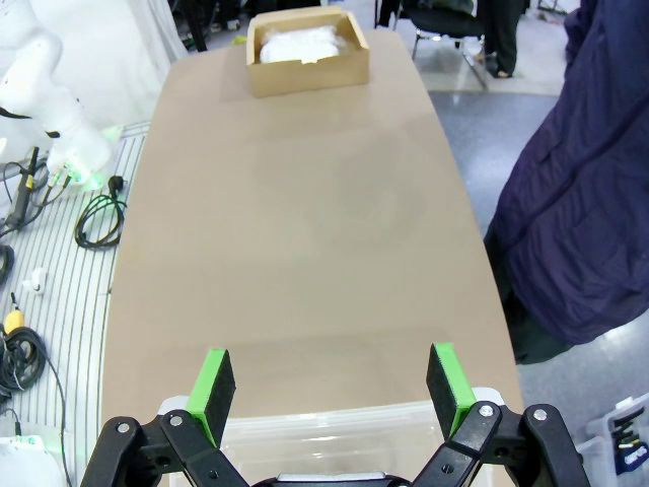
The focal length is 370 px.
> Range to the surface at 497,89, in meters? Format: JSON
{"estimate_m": 2.080}
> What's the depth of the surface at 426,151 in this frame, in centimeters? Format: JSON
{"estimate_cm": 62.5}
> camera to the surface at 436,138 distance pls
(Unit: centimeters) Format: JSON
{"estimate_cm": 63.9}
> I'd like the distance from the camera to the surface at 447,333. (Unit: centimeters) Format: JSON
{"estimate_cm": 47.2}
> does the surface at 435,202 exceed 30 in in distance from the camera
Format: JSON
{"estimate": false}
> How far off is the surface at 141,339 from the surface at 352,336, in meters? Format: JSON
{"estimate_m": 0.312}
